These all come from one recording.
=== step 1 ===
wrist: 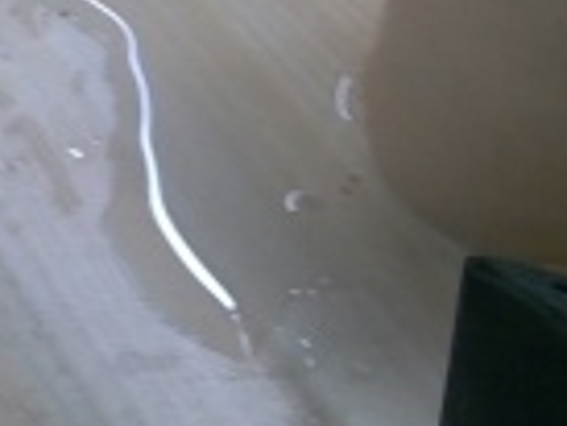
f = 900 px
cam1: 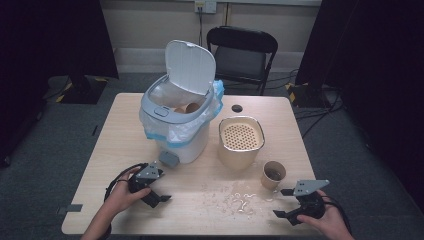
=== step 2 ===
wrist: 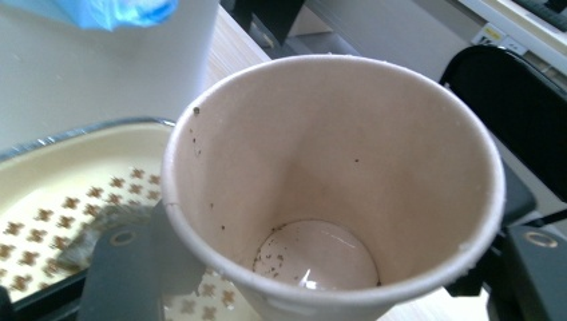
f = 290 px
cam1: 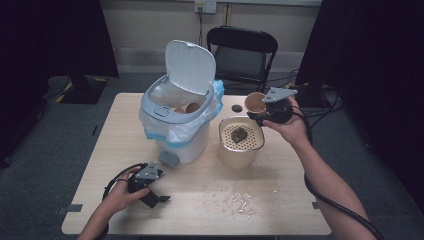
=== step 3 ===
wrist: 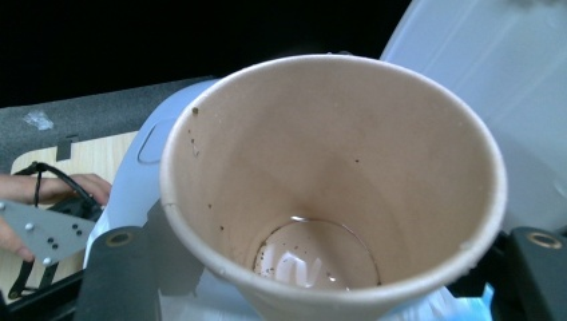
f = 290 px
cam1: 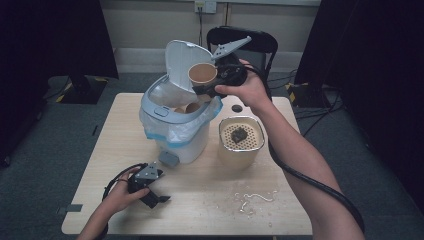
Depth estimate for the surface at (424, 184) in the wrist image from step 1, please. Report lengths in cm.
About 14.6 centimetres
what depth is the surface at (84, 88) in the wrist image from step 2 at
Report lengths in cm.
About 19.4 centimetres
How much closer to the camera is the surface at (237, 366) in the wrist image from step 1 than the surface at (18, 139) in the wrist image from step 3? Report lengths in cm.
122.5 centimetres
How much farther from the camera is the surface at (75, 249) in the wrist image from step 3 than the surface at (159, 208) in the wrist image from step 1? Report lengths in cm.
13.3 centimetres
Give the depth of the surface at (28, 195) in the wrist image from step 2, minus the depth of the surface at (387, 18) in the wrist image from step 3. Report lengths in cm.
-101.6 centimetres
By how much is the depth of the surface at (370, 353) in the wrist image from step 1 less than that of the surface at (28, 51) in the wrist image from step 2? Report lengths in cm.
2.6 centimetres
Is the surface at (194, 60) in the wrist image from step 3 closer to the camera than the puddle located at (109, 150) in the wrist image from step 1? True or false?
False
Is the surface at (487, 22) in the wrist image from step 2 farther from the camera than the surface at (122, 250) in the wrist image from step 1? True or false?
True
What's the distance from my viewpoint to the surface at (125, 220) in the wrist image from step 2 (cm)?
About 16.3 centimetres
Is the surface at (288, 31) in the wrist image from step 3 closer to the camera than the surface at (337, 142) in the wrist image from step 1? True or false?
False
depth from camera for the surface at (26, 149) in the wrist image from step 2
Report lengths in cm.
About 14.9 centimetres
